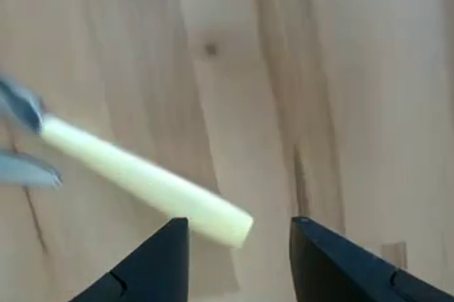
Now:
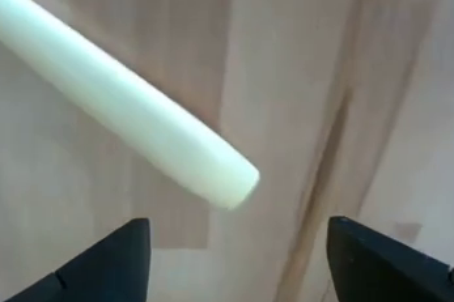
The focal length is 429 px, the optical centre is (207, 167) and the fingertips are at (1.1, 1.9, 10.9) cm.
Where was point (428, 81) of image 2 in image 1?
[349, 130]
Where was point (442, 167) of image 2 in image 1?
[394, 190]
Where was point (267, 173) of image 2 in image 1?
[259, 217]
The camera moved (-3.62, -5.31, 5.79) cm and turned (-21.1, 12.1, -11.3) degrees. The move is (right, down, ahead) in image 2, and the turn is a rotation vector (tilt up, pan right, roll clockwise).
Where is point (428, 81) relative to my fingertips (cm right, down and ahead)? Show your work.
Match in image 1: (349, 130)
Lens distortion: small
With the camera's turn undone = (349, 130) rotated by (21.1, -12.1, 11.3) degrees = (282, -13)
Disparity in x = 282 - 428 = -146 px
Pixels from centre = 282 - 207 = 75 px
Depth = (focal length * move right - pixels from centre * move ahead) / disparity = (429 * (-3.62) - 75 * 5.79) / (-146) = (-1552.98 - 434.25) / (-146) = -1987.23 / (-146) = 13.6 cm
Right of the camera = (x - centre x) * depth / focal length = (428 - 207) * 13.6 / 429 = 7.0 cm
Down from the camera = (y - centre y) * depth / focal length = (81 - 167) * 13.6 / 429 = -2.7 cm
Offset = (right, down, depth) - fingertips = (7.0, -2.7, 13.6) - (1.1, 1.9, 10.9) = (5.9, -4.6, 2.7) cm
Is that point where the fingertips would close? no
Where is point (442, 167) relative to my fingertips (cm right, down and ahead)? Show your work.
Match in image 1: (394, 190)
Lens distortion: small
With the camera's turn undone = (394, 190) rotated by (21.1, -12.1, 11.3) degrees = (306, 59)
Disparity in x = 306 - 442 = -136 px
Pixels from centre = 306 - 207 = 99 px
Depth = (focal length * move right - pixels from centre * move ahead) / disparity = (429 * (-3.62) - 99 * 5.79) / (-136) = (-1552.98 - 573.21) / (-136) = -2126.19 / (-136) = 15.6 cm
Right of the camera ≈ 8.7 cm
Down from the camera ≈ 0.0 cm
Offset = (right, down, depth) - fingertips = (8.7, 0.0, 15.6) - (1.1, 1.9, 10.9) = (7.6, -1.9, 4.7) cm
Is that point where the fingertips would close? no
